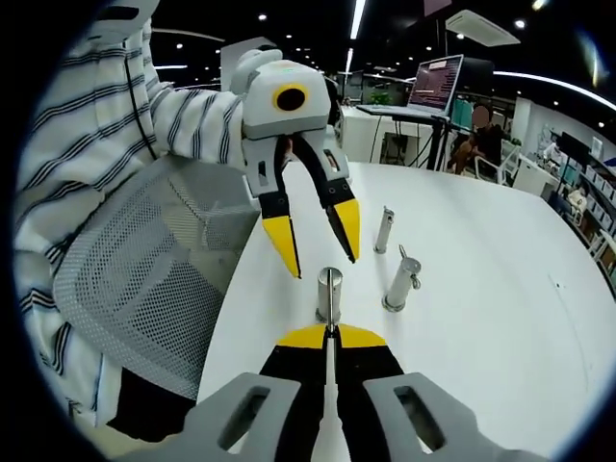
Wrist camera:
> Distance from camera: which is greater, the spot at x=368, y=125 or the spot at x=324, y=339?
For the spot at x=368, y=125 versus the spot at x=324, y=339, the deeper object is the spot at x=368, y=125.
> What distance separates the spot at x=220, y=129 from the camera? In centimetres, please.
The camera is separated from the spot at x=220, y=129 by 21.6cm.
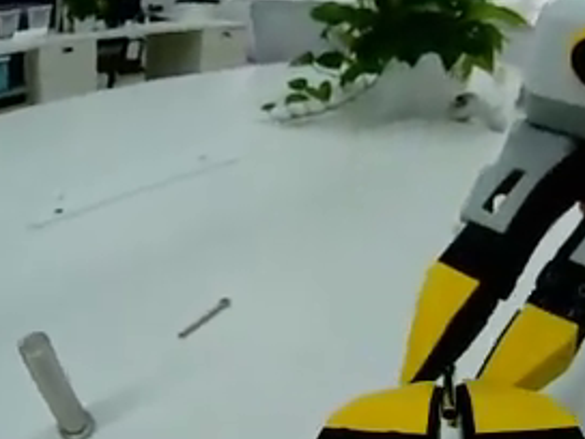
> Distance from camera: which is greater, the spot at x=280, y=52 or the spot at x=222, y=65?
For the spot at x=280, y=52 versus the spot at x=222, y=65, the deeper object is the spot at x=222, y=65.
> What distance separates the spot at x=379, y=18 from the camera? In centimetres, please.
The camera is separated from the spot at x=379, y=18 by 77.2cm.
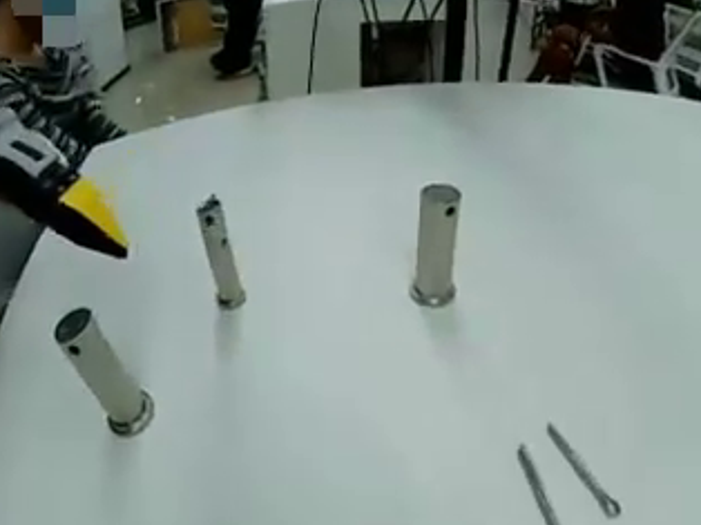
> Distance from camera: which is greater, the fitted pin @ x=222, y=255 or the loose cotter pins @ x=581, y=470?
For the fitted pin @ x=222, y=255 versus the loose cotter pins @ x=581, y=470, the deeper object is the fitted pin.
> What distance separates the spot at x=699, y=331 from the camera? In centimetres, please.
The camera is separated from the spot at x=699, y=331 by 22.7cm.
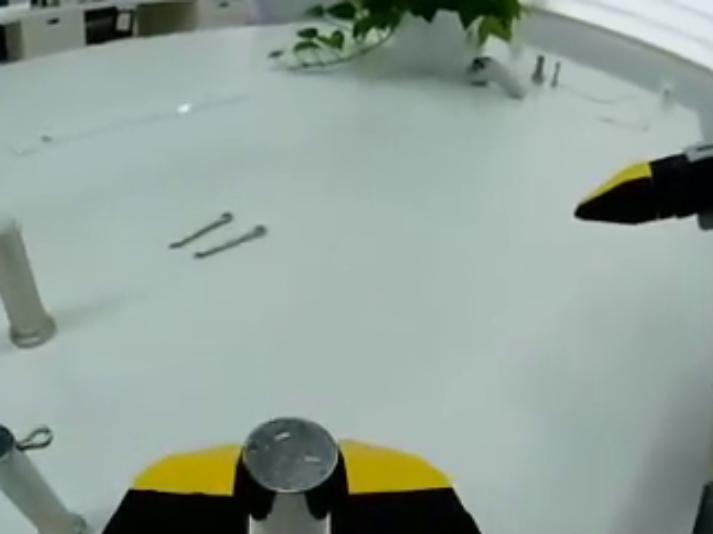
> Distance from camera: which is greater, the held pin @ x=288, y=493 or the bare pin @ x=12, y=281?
For the held pin @ x=288, y=493 versus the bare pin @ x=12, y=281, the deeper object is the bare pin.
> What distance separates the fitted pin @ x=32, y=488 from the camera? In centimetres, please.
The camera is separated from the fitted pin @ x=32, y=488 by 9.6cm.
